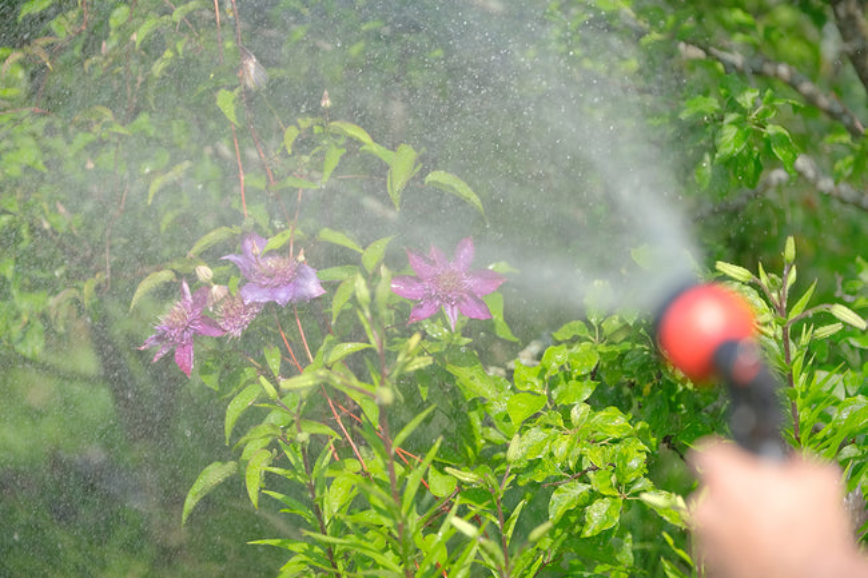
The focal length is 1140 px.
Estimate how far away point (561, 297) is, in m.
1.374
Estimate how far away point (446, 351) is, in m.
1.075
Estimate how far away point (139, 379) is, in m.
1.346
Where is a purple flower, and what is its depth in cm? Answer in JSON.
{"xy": [446, 284], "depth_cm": 107.6}
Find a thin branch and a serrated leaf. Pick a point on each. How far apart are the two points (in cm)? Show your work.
Thin branch: at (784, 76), depth ≈ 148.7 cm
Serrated leaf: at (401, 172), depth ≈ 107.4 cm
Offset across the image ≈ 51.5 cm
Depth offset = 148.7 - 107.4 = 41.3 cm
Straight-line distance = sqrt(offset across the image^2 + depth offset^2) = sqrt(51.5^2 + 41.3^2) = 66.0 cm
